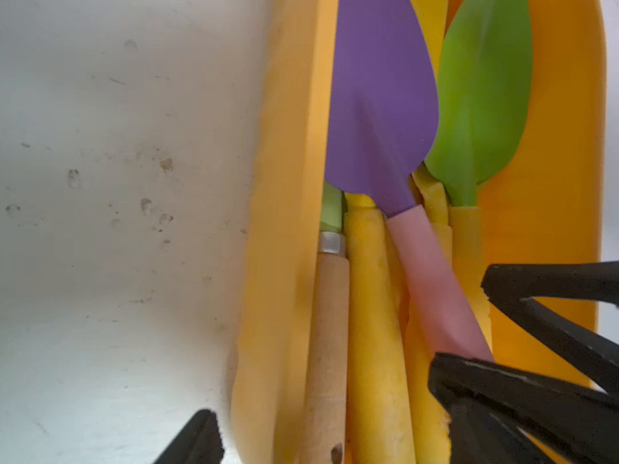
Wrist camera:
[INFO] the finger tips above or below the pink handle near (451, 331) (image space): below
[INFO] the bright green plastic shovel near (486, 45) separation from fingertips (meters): 0.171
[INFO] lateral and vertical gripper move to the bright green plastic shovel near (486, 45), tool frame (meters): right: 0.069, then up: 0.070
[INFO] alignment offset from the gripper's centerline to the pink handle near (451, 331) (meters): right: 0.042, then down: 0.022
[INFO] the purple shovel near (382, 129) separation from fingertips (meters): 0.106
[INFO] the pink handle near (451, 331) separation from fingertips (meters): 0.072
